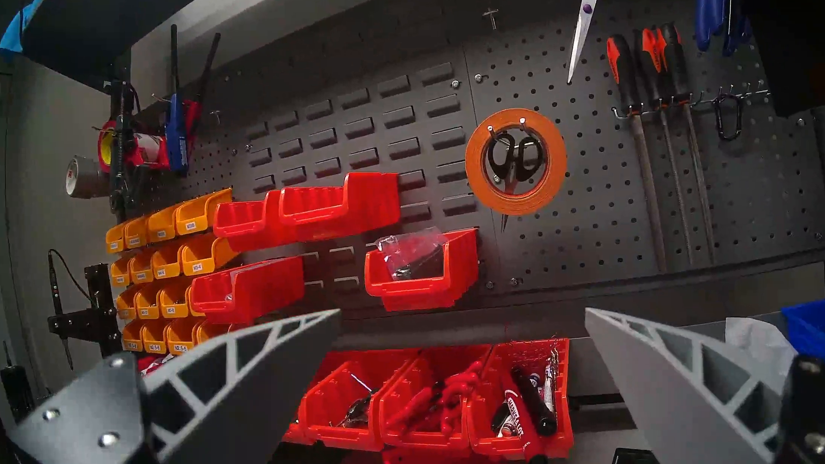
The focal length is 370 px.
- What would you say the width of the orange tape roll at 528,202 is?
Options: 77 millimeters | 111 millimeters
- 111 millimeters
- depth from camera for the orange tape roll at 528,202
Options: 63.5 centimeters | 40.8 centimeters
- 40.8 centimeters
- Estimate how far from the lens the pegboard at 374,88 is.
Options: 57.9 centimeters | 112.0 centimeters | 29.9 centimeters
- 57.9 centimeters
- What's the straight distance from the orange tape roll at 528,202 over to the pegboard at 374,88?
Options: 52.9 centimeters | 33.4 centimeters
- 33.4 centimeters
